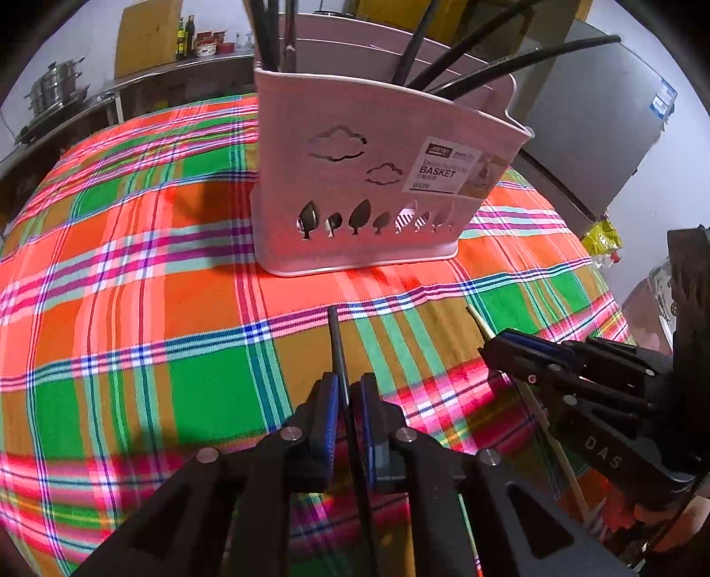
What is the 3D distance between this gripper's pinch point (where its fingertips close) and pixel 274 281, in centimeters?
6.9

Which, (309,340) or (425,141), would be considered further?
(309,340)

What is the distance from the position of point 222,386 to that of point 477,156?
0.557ft

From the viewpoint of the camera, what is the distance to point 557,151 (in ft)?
2.302

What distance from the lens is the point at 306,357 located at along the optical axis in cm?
13.0

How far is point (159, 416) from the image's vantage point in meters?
0.097

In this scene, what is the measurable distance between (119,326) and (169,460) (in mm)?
76

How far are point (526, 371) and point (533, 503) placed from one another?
0.091m

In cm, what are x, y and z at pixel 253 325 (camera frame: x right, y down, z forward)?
(-5.0, 0.8, 13.2)

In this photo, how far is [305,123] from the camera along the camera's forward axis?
3.25 inches

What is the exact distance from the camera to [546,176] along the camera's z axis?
800mm

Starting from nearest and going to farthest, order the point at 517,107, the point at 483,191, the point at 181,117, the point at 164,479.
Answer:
the point at 164,479 → the point at 483,191 → the point at 181,117 → the point at 517,107

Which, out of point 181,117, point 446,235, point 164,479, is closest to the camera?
point 164,479

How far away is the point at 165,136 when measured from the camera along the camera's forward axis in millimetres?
204

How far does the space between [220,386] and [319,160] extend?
4.27 inches

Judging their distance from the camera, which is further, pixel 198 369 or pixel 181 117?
pixel 181 117

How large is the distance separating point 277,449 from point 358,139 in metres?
0.116

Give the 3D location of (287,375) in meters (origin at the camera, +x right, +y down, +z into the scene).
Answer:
(-0.030, 0.031, 0.123)

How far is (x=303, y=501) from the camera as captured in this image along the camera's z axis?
0.314ft

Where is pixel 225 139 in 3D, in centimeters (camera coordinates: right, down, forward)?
(-12.1, -16.5, 20.4)

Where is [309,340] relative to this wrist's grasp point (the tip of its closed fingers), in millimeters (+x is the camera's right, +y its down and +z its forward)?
(-21, -20, 4)

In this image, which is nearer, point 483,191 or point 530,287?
point 483,191

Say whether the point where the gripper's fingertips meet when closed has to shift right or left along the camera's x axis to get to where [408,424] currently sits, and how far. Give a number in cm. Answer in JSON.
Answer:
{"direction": "right", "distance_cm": 2.8}

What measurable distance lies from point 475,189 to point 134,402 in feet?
0.712

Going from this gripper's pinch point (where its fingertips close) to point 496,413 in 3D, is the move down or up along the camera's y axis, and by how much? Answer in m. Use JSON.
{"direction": "down", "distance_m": 0.025}

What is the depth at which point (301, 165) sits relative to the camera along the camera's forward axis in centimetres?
10.0

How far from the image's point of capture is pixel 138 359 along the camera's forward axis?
105 millimetres
